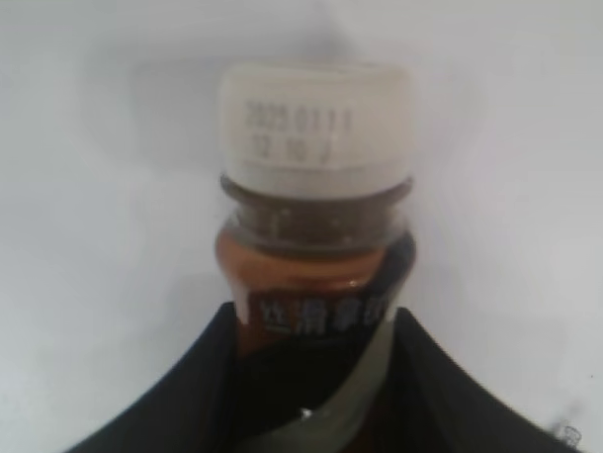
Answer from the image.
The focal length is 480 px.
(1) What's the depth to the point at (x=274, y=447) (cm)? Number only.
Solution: 8.8
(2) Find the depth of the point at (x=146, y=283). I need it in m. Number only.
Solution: 0.124
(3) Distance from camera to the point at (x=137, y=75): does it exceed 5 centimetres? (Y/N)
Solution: Y.
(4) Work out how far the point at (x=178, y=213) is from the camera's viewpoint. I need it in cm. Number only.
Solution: 11.7
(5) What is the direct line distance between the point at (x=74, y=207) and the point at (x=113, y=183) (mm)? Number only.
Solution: 11
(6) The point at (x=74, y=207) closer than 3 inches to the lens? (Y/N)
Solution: N.
